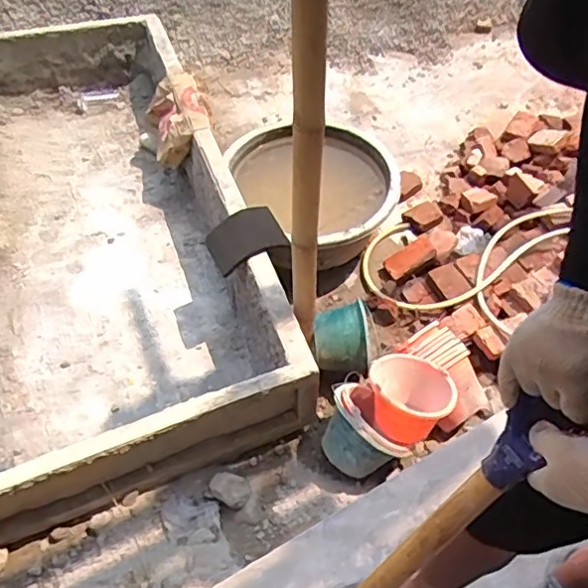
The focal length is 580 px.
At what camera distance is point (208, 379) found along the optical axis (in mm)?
1920

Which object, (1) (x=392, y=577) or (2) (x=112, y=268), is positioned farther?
(2) (x=112, y=268)

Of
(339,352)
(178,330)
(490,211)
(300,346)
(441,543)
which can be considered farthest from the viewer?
(490,211)

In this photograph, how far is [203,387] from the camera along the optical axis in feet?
6.322

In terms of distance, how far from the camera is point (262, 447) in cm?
179.9

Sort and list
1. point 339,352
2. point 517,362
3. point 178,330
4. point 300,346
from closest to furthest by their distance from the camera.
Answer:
point 517,362, point 300,346, point 339,352, point 178,330

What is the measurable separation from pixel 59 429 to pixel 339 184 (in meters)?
1.291

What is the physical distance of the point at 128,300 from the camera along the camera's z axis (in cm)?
211.8

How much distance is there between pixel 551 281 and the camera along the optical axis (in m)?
2.024

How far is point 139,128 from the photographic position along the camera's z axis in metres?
2.769

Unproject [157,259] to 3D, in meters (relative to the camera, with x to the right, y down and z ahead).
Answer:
(-0.529, -0.133, 2.265)

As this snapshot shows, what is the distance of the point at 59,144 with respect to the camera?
2645 millimetres

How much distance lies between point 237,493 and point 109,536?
37.2 centimetres

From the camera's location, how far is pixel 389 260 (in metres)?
2.196

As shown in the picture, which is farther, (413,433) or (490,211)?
(490,211)

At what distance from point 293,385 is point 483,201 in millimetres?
1264

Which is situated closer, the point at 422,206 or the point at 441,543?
the point at 441,543

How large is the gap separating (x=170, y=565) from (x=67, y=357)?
0.789 metres

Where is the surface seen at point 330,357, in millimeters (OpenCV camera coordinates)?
(113, 197, 1827)

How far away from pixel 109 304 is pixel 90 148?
0.951 m

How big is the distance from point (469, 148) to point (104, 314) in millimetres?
1708

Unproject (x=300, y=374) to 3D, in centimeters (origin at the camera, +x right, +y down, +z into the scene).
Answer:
(1.7, 21.9, 157.8)

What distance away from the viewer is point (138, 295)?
2138 millimetres
